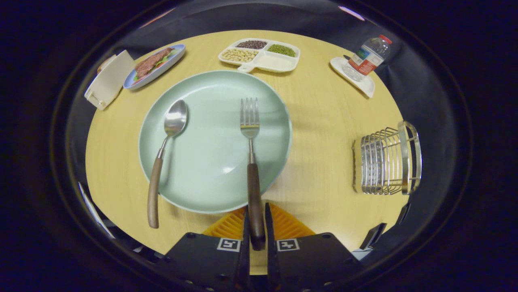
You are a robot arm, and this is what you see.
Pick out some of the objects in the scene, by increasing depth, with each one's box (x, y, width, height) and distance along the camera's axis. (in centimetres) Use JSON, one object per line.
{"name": "light green plate", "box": [139, 71, 153, 142], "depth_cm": 14.8}
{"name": "white divided tray", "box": [218, 38, 82, 35], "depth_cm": 19.2}

